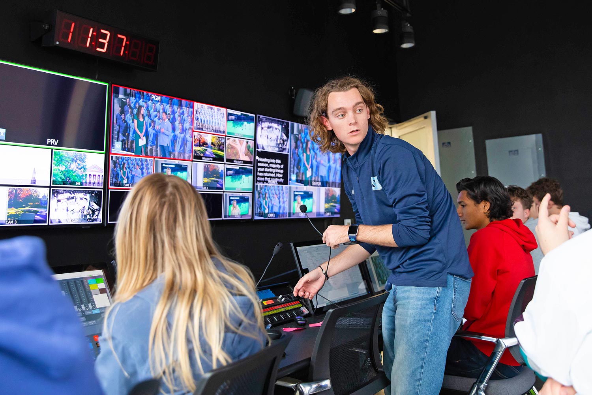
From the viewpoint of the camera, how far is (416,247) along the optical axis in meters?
1.81

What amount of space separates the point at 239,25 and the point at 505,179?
3233 mm

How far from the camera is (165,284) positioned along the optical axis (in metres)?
1.14

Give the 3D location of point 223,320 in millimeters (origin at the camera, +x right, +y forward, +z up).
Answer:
(-181, 1155, -308)

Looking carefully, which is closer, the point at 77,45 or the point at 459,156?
the point at 77,45

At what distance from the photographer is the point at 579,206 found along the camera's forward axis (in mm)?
4488

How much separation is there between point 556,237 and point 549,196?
11 cm

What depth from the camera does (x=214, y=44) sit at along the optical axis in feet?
10.6

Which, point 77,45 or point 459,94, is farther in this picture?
point 459,94

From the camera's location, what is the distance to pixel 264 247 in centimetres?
356

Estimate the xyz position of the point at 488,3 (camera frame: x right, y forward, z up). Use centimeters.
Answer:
(211, 507, 213)

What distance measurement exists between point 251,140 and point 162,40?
0.93 metres

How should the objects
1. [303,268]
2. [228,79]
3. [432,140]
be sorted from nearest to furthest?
[303,268] < [228,79] < [432,140]

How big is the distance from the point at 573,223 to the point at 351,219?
10.7 ft

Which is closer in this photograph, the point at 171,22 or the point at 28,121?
the point at 28,121

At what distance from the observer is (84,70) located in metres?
2.45

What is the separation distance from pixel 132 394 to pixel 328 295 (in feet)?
5.80

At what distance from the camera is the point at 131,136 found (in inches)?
103

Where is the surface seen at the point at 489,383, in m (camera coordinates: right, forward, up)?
(0.85, 2.02, -0.81)

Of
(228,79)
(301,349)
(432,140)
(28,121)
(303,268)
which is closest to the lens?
(301,349)

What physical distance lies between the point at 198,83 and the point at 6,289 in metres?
2.79

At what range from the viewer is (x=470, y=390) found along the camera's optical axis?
203cm

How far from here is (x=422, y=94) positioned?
5.51m
